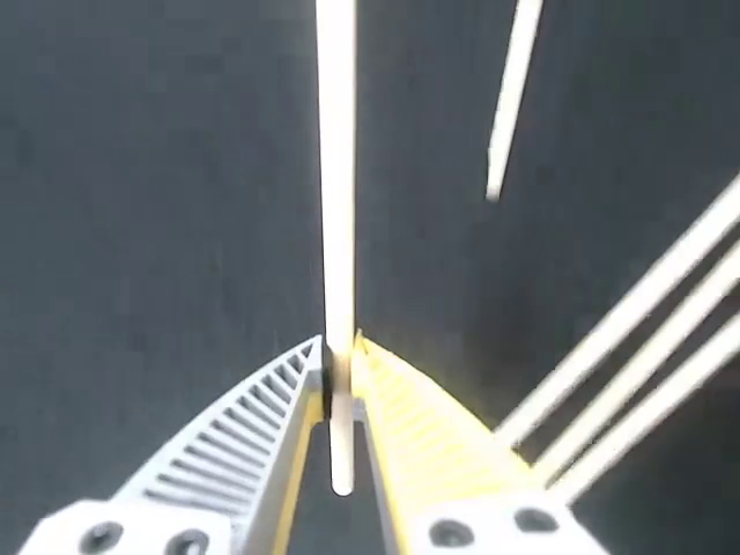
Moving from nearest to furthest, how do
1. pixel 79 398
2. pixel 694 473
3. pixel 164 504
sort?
pixel 164 504 → pixel 694 473 → pixel 79 398

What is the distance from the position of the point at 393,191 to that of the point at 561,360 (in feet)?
0.306

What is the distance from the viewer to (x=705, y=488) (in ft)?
0.588

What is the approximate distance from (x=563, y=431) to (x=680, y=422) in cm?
3.9

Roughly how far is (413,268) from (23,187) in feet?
0.637

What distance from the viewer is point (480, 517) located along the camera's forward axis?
0.074 m

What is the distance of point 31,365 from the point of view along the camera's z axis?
0.776 ft

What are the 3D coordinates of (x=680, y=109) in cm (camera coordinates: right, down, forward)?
(12.6, -6.3, 20.5)

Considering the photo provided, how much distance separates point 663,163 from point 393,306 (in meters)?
0.117

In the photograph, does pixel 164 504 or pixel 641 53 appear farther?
pixel 641 53

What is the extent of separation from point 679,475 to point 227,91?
0.783ft

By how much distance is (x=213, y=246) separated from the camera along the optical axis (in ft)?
0.761

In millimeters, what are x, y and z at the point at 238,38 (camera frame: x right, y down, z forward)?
(-56, -109, 248)

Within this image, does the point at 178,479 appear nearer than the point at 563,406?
Yes

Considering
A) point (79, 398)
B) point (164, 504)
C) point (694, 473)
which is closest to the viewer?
point (164, 504)

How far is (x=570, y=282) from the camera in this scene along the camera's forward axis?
201 mm

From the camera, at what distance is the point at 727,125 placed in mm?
201

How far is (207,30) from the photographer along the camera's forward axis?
9.93 inches

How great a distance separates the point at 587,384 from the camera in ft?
0.632

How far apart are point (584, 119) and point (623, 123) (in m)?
0.015

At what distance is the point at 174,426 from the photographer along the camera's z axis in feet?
0.716

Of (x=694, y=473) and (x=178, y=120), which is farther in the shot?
(x=178, y=120)

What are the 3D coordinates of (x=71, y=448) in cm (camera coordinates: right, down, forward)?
(-12.2, 7.5, 22.4)
